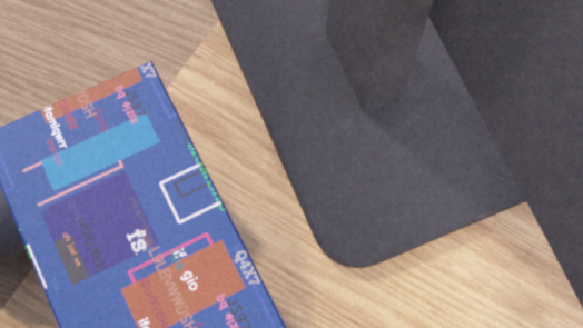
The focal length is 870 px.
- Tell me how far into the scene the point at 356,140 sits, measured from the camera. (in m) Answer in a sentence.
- Its depth is about 0.494 m.
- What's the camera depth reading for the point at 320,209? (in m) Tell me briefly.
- 0.480 m.
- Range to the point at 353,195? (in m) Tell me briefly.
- Around 0.483 m.
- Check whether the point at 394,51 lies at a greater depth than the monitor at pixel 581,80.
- Yes.
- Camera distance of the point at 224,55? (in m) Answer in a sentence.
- That's 0.522 m.
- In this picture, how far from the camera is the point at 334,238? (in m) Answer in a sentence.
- It's 0.475 m away.
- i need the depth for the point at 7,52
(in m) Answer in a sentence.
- The camera is 0.525 m from the point at 7,52.
